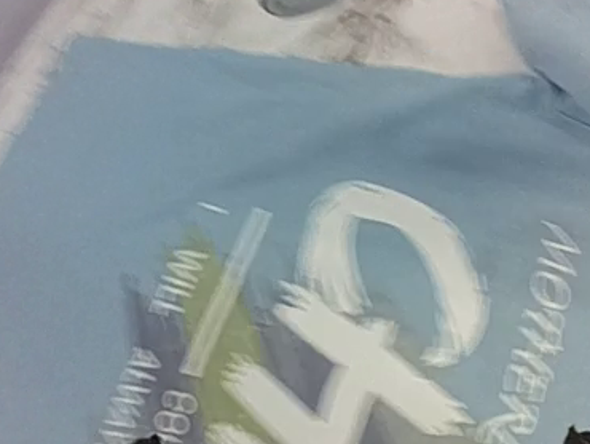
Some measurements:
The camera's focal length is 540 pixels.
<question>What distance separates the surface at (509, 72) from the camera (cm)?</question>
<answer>27.7cm.</answer>
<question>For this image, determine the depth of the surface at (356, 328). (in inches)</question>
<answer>9.7in.</answer>
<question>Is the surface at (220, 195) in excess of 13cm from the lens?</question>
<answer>Yes.</answer>
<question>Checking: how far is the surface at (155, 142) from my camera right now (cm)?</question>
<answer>35.1cm.</answer>
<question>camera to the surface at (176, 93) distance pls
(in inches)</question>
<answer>14.4in.</answer>
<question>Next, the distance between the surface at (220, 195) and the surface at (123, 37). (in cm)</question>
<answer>20.9cm.</answer>
